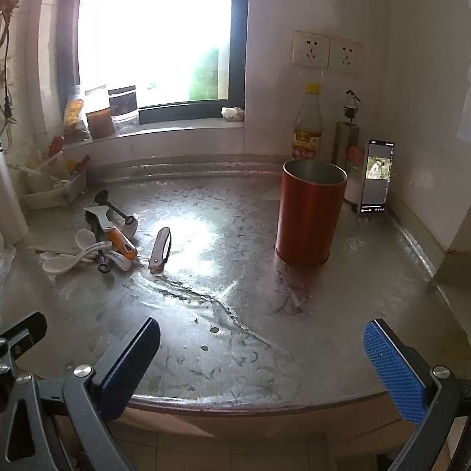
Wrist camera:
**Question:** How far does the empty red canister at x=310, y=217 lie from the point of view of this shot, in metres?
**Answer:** 0.313 m

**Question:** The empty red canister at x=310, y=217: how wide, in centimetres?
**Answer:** 8.2 cm

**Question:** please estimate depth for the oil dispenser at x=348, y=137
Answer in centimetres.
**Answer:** 50.0 cm

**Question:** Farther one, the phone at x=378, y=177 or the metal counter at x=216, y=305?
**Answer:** the phone

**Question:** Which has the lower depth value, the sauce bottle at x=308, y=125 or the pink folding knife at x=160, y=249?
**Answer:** the pink folding knife

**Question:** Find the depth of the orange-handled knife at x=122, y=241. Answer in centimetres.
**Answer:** 35.3 cm

